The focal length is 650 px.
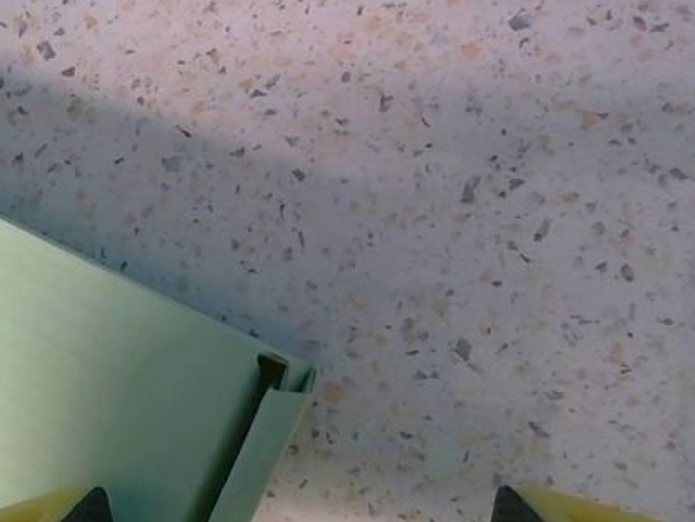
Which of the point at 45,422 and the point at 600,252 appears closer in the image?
the point at 45,422

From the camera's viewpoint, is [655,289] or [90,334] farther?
[655,289]

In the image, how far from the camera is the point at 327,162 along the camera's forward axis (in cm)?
13.7

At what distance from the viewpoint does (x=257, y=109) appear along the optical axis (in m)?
0.139

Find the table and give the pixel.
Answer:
(505, 122)

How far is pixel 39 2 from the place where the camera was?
14.3 centimetres

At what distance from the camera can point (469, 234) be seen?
134 millimetres

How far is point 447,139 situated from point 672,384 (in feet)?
0.212

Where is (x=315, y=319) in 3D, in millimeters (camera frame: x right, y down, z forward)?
(-7, 12, 134)

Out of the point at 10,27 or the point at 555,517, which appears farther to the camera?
the point at 10,27

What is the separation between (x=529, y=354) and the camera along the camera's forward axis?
13.1 cm

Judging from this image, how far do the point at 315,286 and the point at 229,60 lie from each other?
52 mm

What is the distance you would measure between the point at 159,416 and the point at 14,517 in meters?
0.025

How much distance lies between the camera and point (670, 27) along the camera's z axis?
0.450 feet

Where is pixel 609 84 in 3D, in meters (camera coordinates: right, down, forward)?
(0.052, -0.035, 0.136)

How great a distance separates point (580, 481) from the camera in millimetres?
128

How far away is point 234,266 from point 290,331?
18mm

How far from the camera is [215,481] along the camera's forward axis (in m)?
0.095
